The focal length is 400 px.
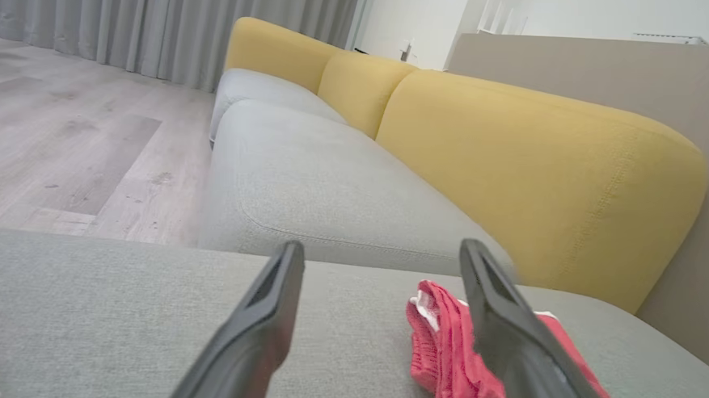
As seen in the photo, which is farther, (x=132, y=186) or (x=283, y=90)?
(x=283, y=90)

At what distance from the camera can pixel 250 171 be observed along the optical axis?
28.99 inches

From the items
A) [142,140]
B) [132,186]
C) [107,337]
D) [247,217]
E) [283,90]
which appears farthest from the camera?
[283,90]

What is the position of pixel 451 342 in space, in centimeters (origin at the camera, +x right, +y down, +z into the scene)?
(6.4, 9.5, 25.2)

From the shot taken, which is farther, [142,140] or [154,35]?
[154,35]

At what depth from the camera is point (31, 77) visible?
2.165 m

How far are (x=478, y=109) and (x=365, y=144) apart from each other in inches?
14.86

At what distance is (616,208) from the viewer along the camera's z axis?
690mm

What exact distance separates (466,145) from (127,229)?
3.029 ft

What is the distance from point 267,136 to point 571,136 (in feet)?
2.220

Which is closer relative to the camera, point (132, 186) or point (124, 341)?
point (124, 341)

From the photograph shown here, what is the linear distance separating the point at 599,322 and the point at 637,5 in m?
1.327

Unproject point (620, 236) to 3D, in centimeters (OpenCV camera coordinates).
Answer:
(50.4, 7.1, 71.2)

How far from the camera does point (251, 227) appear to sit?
1.882 ft

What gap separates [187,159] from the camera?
1.706m

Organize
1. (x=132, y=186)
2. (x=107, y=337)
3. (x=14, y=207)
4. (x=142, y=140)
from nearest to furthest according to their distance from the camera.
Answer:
(x=107, y=337), (x=14, y=207), (x=132, y=186), (x=142, y=140)

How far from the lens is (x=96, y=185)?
1.234 m

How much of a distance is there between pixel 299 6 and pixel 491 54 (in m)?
2.258

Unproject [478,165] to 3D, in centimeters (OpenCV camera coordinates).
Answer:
(32.0, -8.5, 100.6)

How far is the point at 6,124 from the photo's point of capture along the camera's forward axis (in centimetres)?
145.2

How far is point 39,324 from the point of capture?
0.759ft

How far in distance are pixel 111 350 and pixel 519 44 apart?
157.1 cm

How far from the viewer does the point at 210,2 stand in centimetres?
316.7
